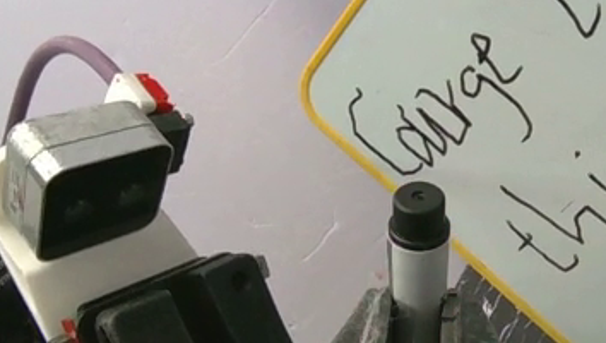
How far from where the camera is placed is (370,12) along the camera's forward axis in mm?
435

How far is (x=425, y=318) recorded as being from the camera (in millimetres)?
129

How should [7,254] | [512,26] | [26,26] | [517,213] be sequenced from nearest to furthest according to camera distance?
[7,254], [512,26], [517,213], [26,26]

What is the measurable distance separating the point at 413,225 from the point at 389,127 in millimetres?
334

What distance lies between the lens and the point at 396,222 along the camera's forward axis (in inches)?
4.83

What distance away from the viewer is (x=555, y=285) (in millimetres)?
429

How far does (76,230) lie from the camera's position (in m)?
0.249

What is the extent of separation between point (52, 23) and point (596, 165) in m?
0.566

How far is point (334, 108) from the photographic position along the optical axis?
463 millimetres

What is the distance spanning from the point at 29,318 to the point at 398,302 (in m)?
0.214

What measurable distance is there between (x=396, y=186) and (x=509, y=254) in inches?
3.22

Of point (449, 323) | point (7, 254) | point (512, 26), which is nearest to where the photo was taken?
point (449, 323)

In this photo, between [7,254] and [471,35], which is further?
[471,35]

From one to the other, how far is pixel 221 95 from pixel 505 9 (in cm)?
44.8

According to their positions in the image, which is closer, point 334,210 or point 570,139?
point 570,139

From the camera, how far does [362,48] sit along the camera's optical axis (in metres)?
0.443

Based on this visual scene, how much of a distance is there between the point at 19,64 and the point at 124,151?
1.892 ft

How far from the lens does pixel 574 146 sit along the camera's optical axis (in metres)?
0.401

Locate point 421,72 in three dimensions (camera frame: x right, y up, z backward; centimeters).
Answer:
(7.0, 5.7, -43.1)

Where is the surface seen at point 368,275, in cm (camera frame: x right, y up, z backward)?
(7.4, -11.4, -81.7)

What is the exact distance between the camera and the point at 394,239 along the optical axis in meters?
0.124

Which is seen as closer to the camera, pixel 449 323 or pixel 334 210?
pixel 449 323

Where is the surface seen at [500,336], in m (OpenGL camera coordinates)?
(0.175, -0.147, -0.637)
